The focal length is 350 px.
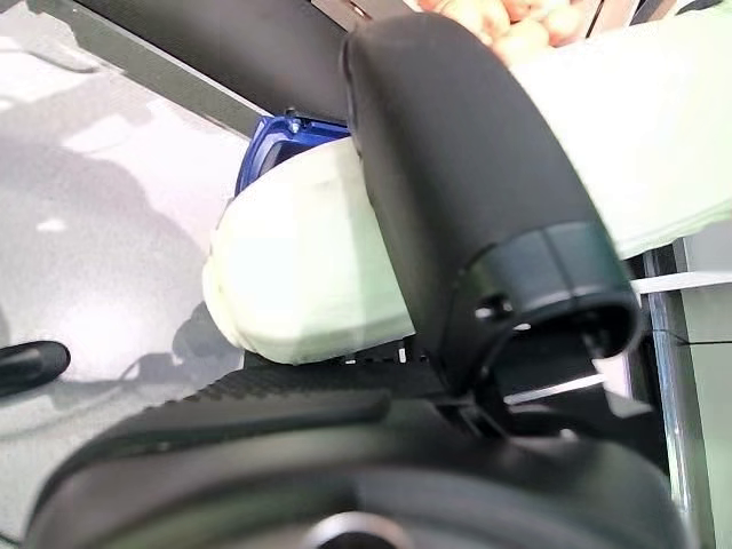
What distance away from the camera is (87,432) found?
0.553 meters

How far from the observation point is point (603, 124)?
9.3 cm

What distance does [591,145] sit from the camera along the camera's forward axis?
93 millimetres

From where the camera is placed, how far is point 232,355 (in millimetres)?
683

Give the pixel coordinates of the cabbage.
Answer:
(333, 263)

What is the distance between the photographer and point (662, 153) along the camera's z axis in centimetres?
9.2

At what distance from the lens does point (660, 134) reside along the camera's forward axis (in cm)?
9.1
